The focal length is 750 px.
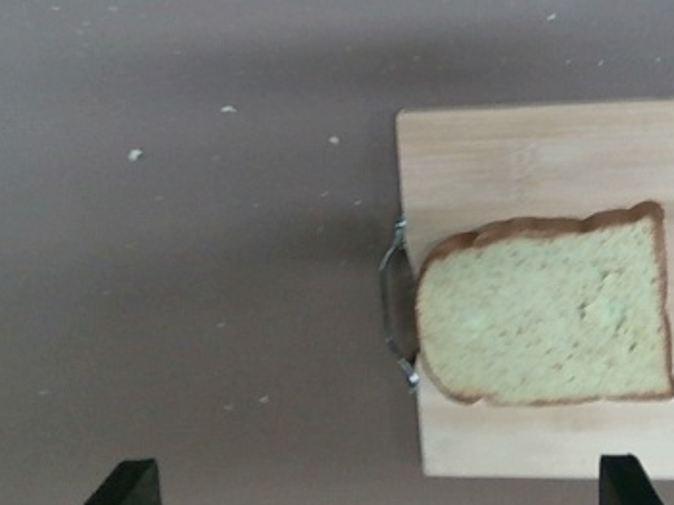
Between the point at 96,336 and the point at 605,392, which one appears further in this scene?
the point at 96,336

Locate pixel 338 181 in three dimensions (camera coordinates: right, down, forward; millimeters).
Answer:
(2, -42, 436)

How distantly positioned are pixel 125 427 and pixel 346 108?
276 mm

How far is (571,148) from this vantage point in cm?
38.6

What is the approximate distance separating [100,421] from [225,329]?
0.402ft

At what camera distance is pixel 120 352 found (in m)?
0.515

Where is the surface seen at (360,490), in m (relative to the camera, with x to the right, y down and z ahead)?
(0.017, 0.160, 0.516)

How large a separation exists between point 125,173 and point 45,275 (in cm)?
9.5

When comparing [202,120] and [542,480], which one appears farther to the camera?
[542,480]

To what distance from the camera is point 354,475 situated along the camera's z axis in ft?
1.681

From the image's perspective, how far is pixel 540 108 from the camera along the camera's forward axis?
383mm

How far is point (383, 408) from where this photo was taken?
48.8 cm

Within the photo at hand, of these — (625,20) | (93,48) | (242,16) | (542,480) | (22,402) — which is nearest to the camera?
(625,20)

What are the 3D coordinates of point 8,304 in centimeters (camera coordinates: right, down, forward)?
(-21.3, 3.3, 52.0)

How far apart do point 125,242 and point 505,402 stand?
252 mm

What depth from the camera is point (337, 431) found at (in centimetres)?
50.2

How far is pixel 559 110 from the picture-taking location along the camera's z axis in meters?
0.380

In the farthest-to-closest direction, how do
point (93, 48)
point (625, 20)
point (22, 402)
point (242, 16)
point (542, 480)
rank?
1. point (22, 402)
2. point (542, 480)
3. point (93, 48)
4. point (242, 16)
5. point (625, 20)

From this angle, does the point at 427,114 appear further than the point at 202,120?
No

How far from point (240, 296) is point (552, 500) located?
0.242 metres

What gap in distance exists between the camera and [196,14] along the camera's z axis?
1.367 feet

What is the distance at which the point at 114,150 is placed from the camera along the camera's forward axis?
46.0cm

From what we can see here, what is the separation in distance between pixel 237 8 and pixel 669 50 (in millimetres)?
235
